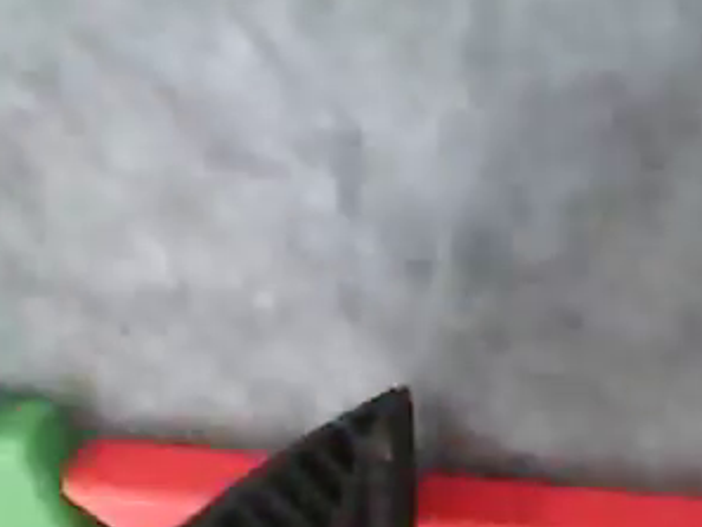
What is the depth value of the surface at (249, 405), in cm? Leave out the unit. 12.4
Which is nearest the camera out of the surface at (1, 433) and the surface at (606, 48)? surface at (606, 48)
the camera and the surface at (74, 332) more than 9 centimetres apart? yes
From the camera, how far is the surface at (109, 173), in cm? Leave out the unit. 11.0
Find out if the surface at (507, 308) is farther than 6 centimetres from the camera yes
Is the surface at (653, 421) more than 6 centimetres from where the picture was taken? yes
What is the direct line distance between the surface at (74, 332) and the surface at (507, 308), in cm? Leave out the unit. 4.8
